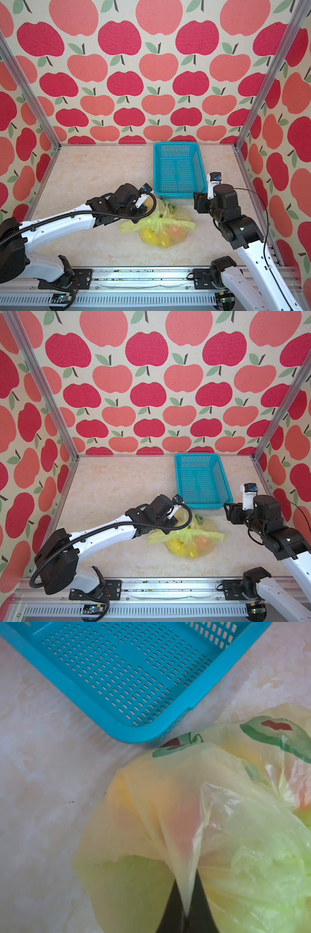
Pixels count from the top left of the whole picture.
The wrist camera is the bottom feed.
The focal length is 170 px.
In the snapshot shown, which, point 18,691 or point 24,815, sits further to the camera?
point 18,691

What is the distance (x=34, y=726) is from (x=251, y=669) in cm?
34.6

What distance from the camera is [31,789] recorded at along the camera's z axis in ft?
0.853

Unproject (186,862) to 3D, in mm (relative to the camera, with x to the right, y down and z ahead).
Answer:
(16, 39, 83)

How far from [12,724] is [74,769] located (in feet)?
0.376

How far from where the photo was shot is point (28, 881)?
231 mm

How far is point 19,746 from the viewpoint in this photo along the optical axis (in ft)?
0.917

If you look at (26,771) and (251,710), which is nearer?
(251,710)

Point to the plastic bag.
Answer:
[252,838]

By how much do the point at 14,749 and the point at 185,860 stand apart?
0.956 ft

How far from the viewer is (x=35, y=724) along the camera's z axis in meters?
0.286

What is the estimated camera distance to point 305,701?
9.42 inches

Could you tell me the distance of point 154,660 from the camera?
0.940 ft

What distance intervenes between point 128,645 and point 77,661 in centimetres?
8.4

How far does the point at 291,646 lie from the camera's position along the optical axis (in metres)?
0.269

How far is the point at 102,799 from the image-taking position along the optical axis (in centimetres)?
24.3

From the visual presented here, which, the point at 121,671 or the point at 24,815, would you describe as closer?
the point at 24,815

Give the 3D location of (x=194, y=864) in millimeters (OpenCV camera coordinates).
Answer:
(20, 40, 84)
